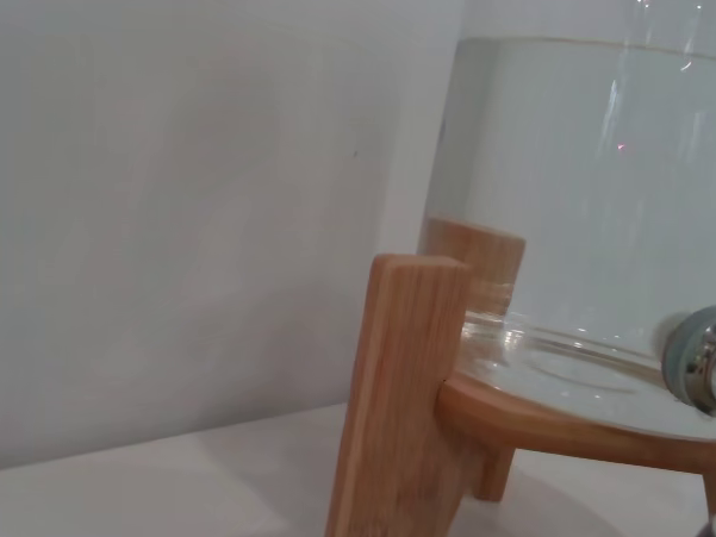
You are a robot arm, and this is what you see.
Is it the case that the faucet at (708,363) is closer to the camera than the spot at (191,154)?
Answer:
Yes.
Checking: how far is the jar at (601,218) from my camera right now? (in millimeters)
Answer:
Approximately 239 mm.
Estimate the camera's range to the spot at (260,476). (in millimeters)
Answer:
Approximately 372 mm.
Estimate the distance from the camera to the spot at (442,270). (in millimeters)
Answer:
Approximately 237 mm.
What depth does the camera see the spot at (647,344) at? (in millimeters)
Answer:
Approximately 239 mm.
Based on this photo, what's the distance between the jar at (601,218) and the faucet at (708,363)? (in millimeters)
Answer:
Approximately 55 mm.
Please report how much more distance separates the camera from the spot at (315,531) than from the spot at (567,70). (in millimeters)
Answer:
Approximately 99 mm.
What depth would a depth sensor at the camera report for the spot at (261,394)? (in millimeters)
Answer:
Approximately 453 mm.
